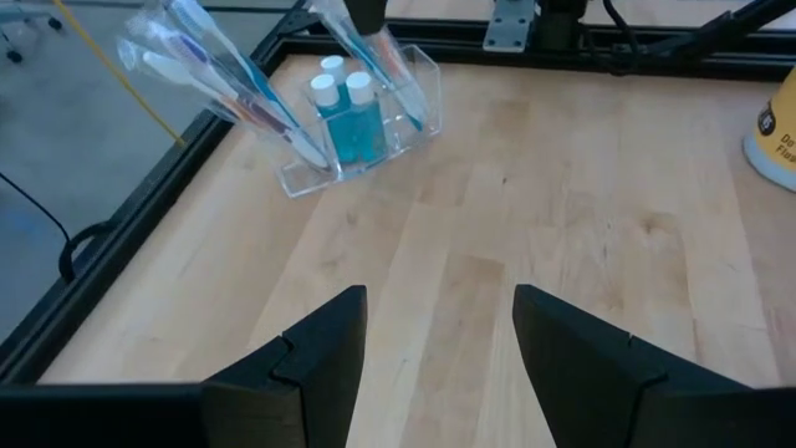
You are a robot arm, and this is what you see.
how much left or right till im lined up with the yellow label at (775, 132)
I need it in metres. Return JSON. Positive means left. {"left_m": -0.308}
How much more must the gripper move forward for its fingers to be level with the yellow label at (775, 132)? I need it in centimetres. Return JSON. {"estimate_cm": 25.2}
